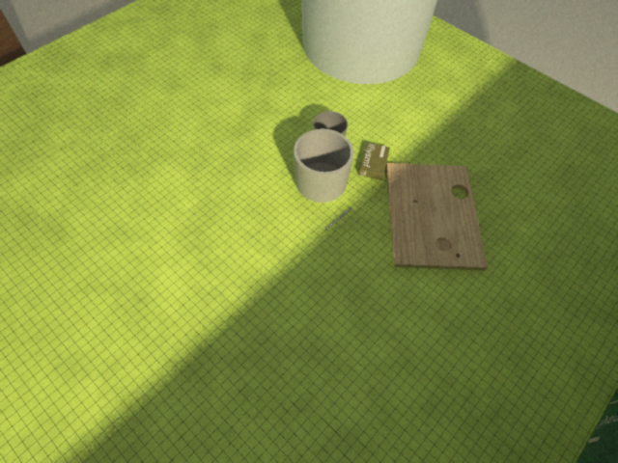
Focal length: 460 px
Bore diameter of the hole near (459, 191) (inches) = 1.1
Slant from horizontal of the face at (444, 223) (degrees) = 0
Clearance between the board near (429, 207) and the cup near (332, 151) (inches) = 2.5
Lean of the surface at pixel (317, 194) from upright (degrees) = 3
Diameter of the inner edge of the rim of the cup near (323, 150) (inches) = 3.0
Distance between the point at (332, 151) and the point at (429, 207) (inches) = 6.7
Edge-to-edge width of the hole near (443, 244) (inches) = 0.9
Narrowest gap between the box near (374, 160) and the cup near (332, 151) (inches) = 0.8
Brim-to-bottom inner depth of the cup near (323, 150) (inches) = 2.7
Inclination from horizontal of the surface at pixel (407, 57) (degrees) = 87
